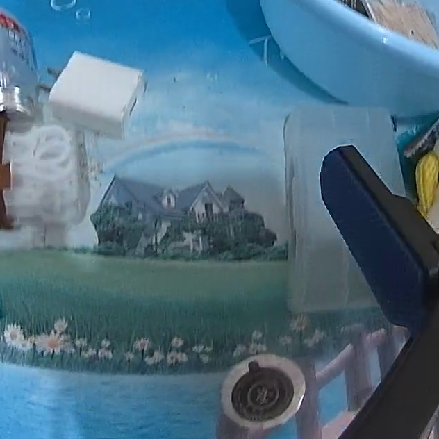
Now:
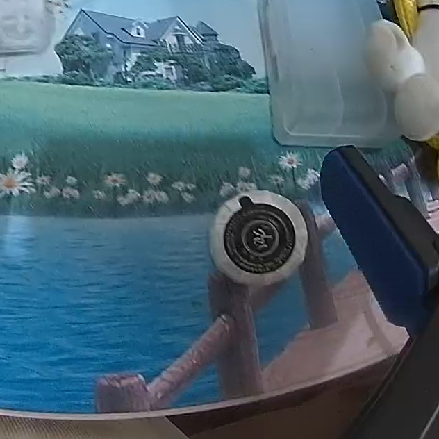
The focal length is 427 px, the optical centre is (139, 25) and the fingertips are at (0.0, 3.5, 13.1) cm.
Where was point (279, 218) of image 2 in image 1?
[281, 379]
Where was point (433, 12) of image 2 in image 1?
out of view
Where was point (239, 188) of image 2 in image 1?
[251, 349]
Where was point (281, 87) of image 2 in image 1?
[298, 262]
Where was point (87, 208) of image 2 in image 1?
[119, 366]
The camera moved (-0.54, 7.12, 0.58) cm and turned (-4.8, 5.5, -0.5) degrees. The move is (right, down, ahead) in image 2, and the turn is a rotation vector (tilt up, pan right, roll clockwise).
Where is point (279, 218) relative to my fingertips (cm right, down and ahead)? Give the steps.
Match in image 1: (281, 379)
Lens distortion: too large to triangulate
Estimated depth ~ 14.4 cm
Right of the camera ~ 5.3 cm
Down from the camera ~ 7.3 cm
Offset = (right, down, depth) - fingertips = (5.3, 7.3, 14.4) - (0.0, 3.5, 13.1) = (5.3, 3.8, 1.3) cm
Between the fingers? no
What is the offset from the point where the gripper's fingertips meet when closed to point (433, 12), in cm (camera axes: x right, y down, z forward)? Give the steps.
Match in image 1: out of view, so can't triangulate
Estimated depth ~ 16.6 cm
Right of the camera ~ 13.8 cm
Down from the camera ~ -0.6 cm
Offset = (right, down, depth) - fingertips = (13.8, -0.6, 16.6) - (0.0, 3.5, 13.1) = (13.8, -4.1, 3.5) cm
Between the fingers? no
